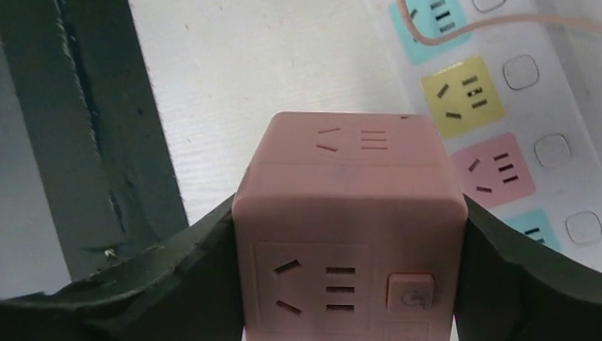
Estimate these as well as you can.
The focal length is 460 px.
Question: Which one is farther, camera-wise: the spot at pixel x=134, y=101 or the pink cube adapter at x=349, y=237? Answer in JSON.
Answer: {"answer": "spot at pixel x=134, y=101"}

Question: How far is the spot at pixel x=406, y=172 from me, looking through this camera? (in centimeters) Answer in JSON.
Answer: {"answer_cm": 11.4}

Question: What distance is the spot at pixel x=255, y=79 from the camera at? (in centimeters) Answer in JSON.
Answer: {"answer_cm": 29.6}

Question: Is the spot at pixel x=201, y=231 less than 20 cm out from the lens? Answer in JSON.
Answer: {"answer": true}

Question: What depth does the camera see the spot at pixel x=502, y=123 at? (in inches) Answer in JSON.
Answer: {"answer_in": 8.2}

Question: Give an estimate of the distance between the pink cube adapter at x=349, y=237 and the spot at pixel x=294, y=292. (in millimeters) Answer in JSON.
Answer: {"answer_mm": 23}

